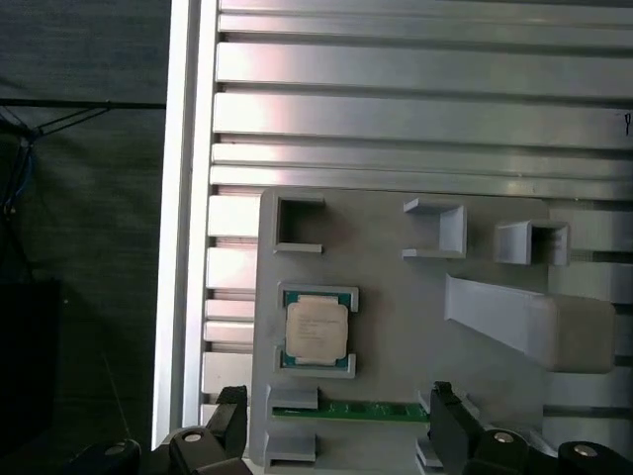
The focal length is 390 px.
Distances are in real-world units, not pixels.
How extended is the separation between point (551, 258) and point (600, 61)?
0.17 meters

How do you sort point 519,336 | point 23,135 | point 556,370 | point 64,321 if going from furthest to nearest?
point 64,321 > point 23,135 > point 519,336 > point 556,370

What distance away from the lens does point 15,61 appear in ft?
3.90

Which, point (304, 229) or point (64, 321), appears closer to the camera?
point (304, 229)

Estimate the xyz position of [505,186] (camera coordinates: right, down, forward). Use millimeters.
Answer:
(147, -42, 299)

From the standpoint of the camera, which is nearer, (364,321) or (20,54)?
(364,321)

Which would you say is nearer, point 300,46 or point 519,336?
point 519,336

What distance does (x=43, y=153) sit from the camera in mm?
1166

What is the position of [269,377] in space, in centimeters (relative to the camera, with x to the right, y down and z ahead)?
(-3.3, 10.0, 28.8)

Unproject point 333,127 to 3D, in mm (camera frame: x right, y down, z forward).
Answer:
(15, -88, 301)

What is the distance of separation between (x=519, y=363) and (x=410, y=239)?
0.12 meters

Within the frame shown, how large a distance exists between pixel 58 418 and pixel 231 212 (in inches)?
47.33

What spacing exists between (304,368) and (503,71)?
0.27 meters

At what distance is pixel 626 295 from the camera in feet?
0.97

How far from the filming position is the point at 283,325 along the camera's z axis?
289mm

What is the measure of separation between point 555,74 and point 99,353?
4.108 feet

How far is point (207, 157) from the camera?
0.30m

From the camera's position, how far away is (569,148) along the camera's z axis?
0.985ft

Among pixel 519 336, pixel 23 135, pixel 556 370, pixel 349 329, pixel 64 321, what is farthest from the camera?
pixel 64 321

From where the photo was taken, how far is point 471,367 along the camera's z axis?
29.0 centimetres

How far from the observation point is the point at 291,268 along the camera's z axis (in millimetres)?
291

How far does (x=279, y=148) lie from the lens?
301 millimetres

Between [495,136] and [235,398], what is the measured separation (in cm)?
27.1
